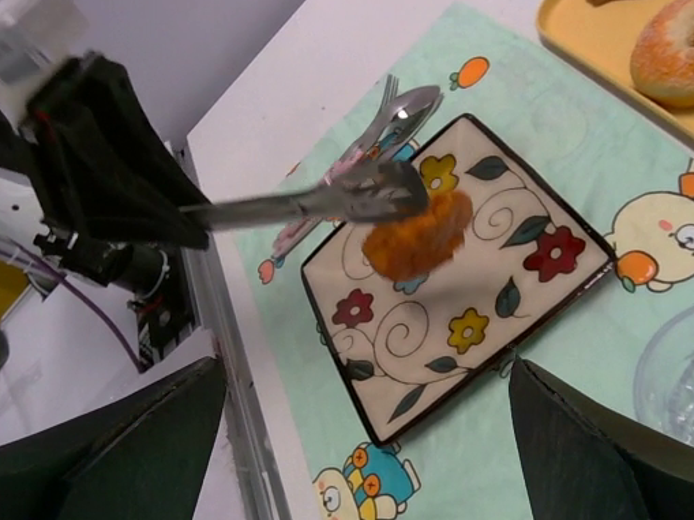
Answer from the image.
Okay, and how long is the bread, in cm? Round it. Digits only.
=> 7
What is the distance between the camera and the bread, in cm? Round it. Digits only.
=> 33
